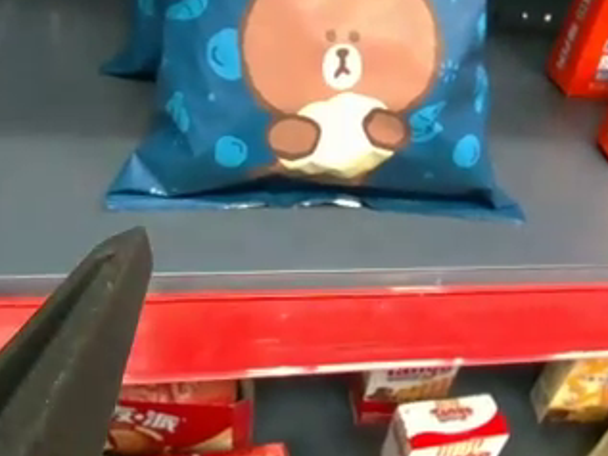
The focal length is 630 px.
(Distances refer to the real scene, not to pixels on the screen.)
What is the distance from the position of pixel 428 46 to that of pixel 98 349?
224 mm

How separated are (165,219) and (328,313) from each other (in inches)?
3.52

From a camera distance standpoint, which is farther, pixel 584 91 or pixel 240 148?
pixel 584 91

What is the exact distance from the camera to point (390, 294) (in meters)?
0.29

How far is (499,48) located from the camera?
51.0 centimetres

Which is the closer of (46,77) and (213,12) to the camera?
(213,12)

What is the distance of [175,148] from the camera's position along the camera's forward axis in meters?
0.29

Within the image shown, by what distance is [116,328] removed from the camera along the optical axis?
0.349ft

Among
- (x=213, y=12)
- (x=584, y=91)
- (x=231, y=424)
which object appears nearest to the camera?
(x=213, y=12)

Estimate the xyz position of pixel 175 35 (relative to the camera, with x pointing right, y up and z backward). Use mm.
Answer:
(-53, 81, -275)

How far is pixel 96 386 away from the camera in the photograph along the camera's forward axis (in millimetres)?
98

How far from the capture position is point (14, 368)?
0.09 metres

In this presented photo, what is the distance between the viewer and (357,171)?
11.82 inches

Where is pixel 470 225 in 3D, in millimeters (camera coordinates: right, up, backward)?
(90, 1, -330)

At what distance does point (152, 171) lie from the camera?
30.3cm

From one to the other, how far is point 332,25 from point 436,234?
0.12 meters

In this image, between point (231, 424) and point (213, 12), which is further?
point (231, 424)

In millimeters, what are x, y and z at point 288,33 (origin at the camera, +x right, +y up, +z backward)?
(-5, 80, -267)

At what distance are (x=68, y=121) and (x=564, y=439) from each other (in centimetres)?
62.9

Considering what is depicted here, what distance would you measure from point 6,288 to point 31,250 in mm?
22

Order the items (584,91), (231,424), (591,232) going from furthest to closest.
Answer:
1. (231,424)
2. (584,91)
3. (591,232)

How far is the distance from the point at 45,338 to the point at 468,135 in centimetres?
25.0

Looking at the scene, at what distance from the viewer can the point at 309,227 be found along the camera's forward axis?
1.025ft
